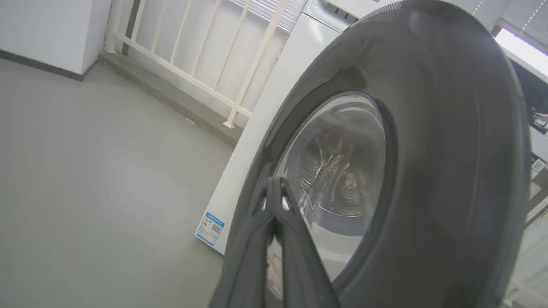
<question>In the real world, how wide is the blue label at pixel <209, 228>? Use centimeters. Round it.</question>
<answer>6 cm</answer>
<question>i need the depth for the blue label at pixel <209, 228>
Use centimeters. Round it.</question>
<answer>63 cm</answer>
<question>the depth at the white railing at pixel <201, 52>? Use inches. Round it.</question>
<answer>51 in</answer>
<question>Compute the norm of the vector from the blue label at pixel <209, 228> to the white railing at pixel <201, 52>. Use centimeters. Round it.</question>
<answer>110 cm</answer>
